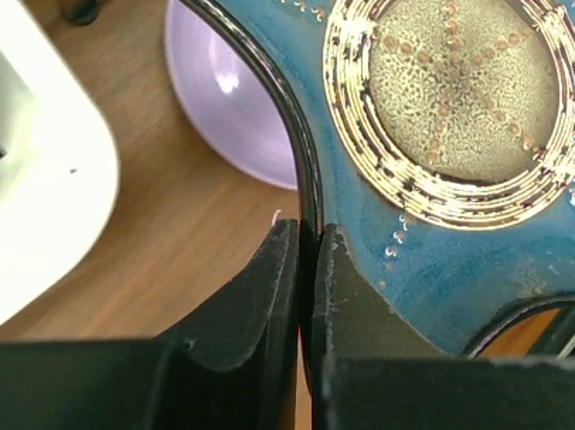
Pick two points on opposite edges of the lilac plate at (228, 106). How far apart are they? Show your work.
Actual span ~ 13.2 cm
Edges: (166, 19), (287, 188)
Span in the image = sqrt((287 - 166)**2 + (188 - 19)**2) = 208 px
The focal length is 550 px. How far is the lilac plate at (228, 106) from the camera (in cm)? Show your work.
Depth = focal length * actual span / span in the image = 550 * 13.2 / 208 = 34.9 cm
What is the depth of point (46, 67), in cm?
18.8
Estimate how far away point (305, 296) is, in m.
0.09
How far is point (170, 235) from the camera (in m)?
0.35
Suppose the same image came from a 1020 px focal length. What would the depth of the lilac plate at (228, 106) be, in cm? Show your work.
Depth = focal length * actual span / span in the image = 1020 * 13.2 / 208 = 64.7 cm
